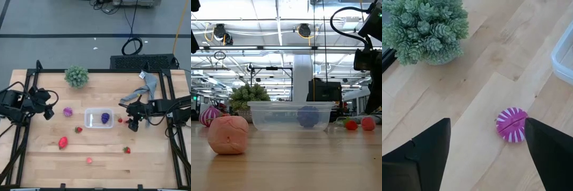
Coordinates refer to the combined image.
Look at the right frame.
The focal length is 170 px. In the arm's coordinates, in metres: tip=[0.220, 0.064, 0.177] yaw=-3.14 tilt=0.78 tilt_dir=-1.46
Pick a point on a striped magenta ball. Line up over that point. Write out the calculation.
Striped magenta ball: pixel (511, 125)
Where the gripper would land: (491, 155)
Gap right in the image: about 0.031 m
Gap up in the image: about 0.041 m
Image right, in the arm's axes = (cos(yaw), sin(yaw)) = (cos(-3.14), sin(-3.14)) = (-1.000, -0.002)
Image up, in the arm's axes = (-sin(yaw), cos(yaw)) = (0.002, -1.000)
Move = gap right * image right + gap up * image up = 0.031 * (-1.000, -0.002) + 0.041 * (0.002, -1.000) = (-0.031, -0.041) m
Target = tip + move = (0.220, 0.064) + (-0.031, -0.041) = (0.189, 0.023) m
Distance to move = sqrt((-0.031)^2 + (-0.041)^2) = 0.051 m
Already lined up (within 0.02 m)? 0.051 >= 0.02, so no
